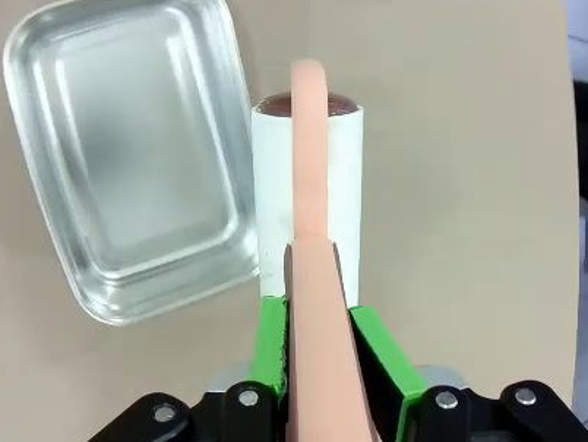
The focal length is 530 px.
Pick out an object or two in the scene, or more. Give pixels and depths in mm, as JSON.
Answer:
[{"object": "roller", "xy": [309, 169], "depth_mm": 165}, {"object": "pan", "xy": [129, 147], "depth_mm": 331}]

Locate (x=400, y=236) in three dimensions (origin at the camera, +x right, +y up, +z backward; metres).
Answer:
(0.087, -0.013, -0.428)

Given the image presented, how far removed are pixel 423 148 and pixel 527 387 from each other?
13.03 inches

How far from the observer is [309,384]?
0.11 metres

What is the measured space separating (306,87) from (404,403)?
0.10 metres

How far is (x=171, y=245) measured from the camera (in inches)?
13.97

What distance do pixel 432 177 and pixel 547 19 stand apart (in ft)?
0.66

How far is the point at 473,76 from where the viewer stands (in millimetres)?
419

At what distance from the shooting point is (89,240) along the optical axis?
0.33m

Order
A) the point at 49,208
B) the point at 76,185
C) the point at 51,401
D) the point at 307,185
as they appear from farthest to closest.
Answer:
the point at 51,401 > the point at 76,185 > the point at 49,208 > the point at 307,185

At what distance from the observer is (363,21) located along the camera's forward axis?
371 mm

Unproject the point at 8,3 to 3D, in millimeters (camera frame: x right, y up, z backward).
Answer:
(-181, 132, -278)

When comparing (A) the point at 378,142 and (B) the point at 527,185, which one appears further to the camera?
(B) the point at 527,185

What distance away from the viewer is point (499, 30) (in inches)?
16.49

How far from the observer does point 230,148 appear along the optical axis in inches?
13.89

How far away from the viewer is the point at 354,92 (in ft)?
1.25

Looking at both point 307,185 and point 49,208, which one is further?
point 49,208
